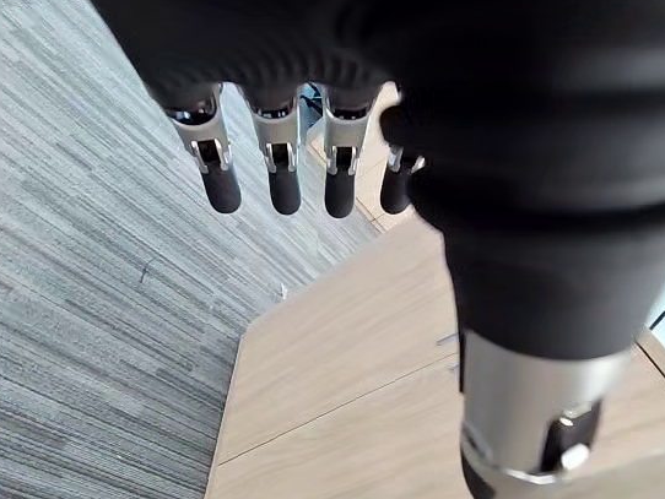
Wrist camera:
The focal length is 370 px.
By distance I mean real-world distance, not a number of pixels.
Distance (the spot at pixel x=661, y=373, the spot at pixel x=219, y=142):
51.1 cm
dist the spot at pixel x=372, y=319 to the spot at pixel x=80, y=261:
67.7 cm
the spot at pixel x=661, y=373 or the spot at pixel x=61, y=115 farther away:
the spot at pixel x=61, y=115
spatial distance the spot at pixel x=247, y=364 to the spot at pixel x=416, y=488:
60.3 cm
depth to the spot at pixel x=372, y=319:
76.1 cm
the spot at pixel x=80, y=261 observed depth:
84.8 cm
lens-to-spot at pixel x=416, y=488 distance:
48.3 cm
